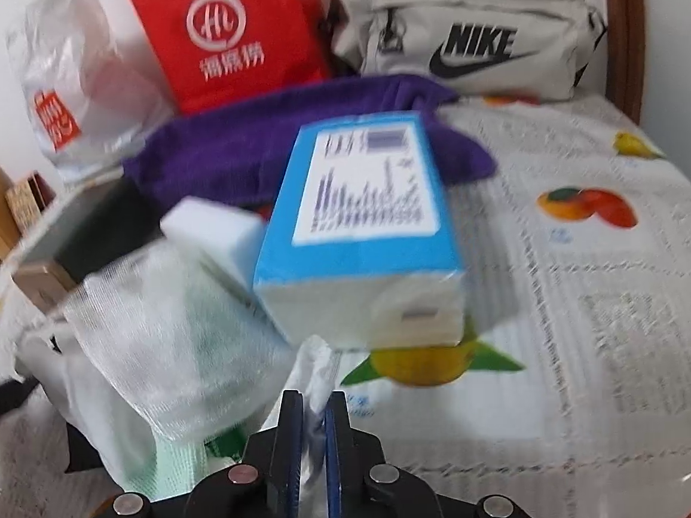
(1) What gripper opening do I need for the tissue pack? Reply in plain English.
Solution: Probably around 87mm.
(2) distance from camera to the gauzy white cloth? Reply in plain English.
Solution: Close to 165mm.
(3) Which one's further back, the sponge or the tissue pack? Reply in plain English.
Solution: Probably the sponge.
